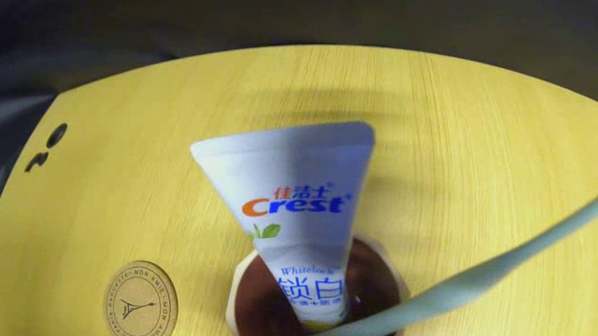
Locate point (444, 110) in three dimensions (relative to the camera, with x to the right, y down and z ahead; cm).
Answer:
(14.6, -7.4, 28.1)

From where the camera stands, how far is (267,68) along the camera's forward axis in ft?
1.190

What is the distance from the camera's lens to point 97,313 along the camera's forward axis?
231mm

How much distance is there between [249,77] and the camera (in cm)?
35.9

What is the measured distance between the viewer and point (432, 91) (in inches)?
11.73

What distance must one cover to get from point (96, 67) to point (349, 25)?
406mm

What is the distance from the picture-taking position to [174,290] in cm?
23.0

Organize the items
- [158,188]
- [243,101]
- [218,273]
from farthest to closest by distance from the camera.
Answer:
1. [243,101]
2. [158,188]
3. [218,273]

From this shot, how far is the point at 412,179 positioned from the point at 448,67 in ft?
0.615

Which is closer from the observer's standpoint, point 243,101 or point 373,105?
point 373,105

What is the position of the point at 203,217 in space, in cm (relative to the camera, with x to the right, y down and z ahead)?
(-8.8, 5.0, 26.5)

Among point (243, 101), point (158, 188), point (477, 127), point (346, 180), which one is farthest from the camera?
point (243, 101)

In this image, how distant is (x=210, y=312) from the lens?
8.46 inches

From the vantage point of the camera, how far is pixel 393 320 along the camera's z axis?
0.322 feet

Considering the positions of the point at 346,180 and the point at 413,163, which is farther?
the point at 413,163

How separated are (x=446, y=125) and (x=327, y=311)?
0.235m

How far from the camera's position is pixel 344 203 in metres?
0.092

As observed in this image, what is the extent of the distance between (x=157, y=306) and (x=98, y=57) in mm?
432

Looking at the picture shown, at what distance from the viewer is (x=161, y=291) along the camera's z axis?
0.231 m

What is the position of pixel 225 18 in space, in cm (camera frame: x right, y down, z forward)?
(-8.1, -20.8, 31.1)

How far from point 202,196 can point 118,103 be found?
0.281 meters

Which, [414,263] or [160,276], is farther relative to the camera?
[160,276]

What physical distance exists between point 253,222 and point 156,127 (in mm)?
309
